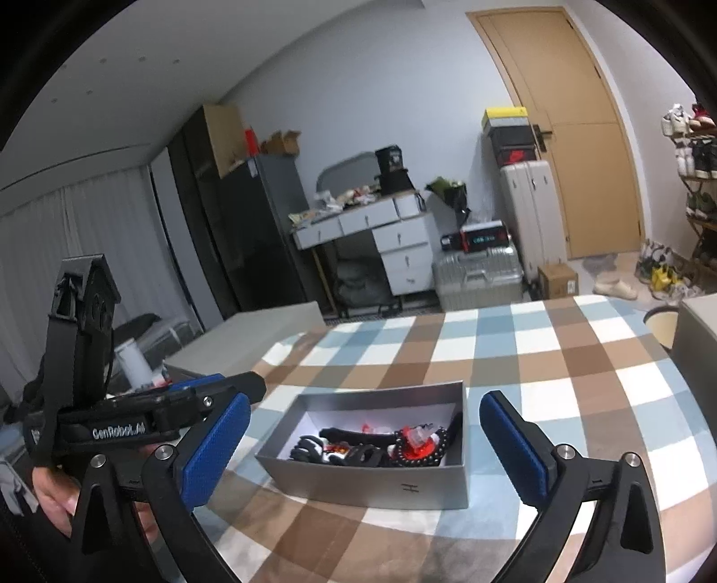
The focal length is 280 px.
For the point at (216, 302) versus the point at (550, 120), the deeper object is the point at (216, 302).
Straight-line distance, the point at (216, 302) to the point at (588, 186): 364 centimetres.
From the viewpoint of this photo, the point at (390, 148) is 148 centimetres away.
